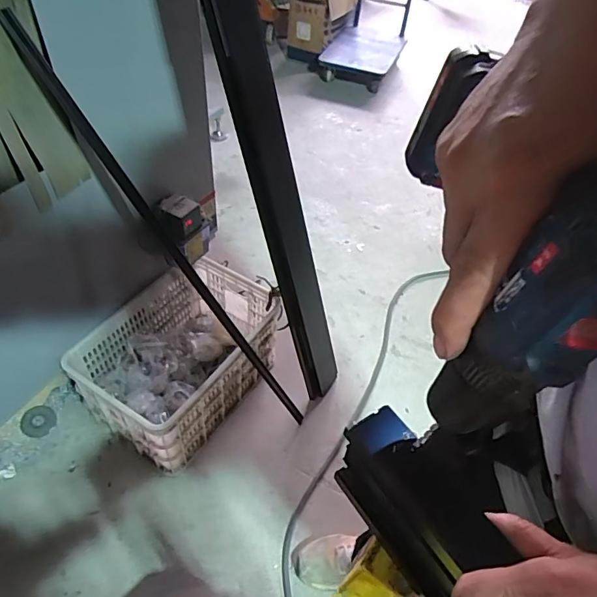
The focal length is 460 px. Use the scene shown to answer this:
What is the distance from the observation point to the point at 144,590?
1083 millimetres

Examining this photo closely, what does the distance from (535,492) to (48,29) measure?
129.0 cm

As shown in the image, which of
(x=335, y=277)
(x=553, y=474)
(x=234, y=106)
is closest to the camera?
(x=553, y=474)

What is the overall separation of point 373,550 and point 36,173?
929 mm

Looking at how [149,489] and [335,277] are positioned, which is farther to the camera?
[335,277]

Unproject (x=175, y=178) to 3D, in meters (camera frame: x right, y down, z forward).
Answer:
(-0.397, -0.387, 1.480)

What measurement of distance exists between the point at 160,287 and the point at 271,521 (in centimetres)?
74.0

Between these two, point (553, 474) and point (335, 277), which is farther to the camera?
point (335, 277)

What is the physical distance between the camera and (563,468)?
0.289 meters

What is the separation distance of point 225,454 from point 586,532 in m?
1.146

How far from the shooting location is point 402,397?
1.467 metres

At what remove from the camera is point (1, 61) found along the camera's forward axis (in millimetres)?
794

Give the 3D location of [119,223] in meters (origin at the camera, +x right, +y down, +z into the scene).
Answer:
(-0.452, -0.190, 1.157)

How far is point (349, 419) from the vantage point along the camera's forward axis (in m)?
1.422

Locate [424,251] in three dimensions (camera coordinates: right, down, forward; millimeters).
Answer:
(540, -202, 1960)

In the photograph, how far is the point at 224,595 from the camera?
1.089m

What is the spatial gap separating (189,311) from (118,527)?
0.681 metres

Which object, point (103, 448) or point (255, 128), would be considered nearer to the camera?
point (255, 128)

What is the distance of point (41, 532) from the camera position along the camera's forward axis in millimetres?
1154

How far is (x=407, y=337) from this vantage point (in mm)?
1648

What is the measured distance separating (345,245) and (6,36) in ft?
4.604

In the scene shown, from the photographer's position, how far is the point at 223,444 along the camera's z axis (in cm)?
133.2

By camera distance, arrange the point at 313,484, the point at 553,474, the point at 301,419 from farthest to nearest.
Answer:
the point at 301,419 > the point at 313,484 > the point at 553,474
